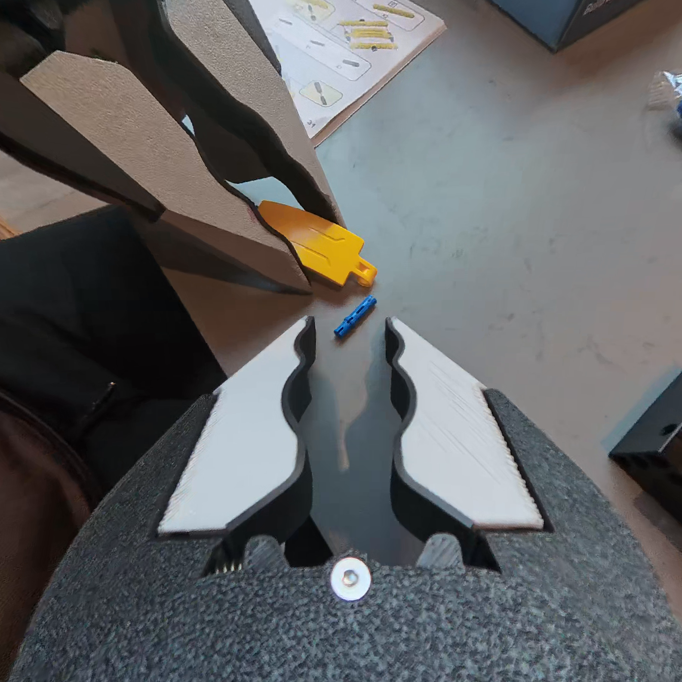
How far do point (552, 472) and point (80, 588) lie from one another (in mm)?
87

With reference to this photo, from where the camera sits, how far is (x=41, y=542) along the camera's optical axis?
170mm

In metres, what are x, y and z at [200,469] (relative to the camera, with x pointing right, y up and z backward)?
(-0.029, -0.027, -0.072)

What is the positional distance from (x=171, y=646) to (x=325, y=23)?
29.1 centimetres

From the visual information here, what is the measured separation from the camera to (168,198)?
0.114 m

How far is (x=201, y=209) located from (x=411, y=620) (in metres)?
0.124

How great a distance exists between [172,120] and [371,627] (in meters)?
0.139

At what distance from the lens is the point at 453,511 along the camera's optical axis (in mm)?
63

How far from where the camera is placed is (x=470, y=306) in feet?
0.521

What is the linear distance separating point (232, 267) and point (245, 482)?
0.394 ft

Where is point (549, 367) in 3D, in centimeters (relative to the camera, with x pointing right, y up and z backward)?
(9.2, -1.3, -14.8)

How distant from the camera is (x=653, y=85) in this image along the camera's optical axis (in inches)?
7.86

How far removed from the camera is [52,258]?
29.9cm

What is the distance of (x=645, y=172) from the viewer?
184 mm

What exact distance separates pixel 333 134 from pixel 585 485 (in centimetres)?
19.6

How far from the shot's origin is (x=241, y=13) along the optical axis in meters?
0.127

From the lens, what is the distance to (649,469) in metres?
0.121

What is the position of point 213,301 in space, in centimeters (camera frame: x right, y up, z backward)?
(-5.8, 1.7, -16.1)

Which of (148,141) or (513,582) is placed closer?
(513,582)
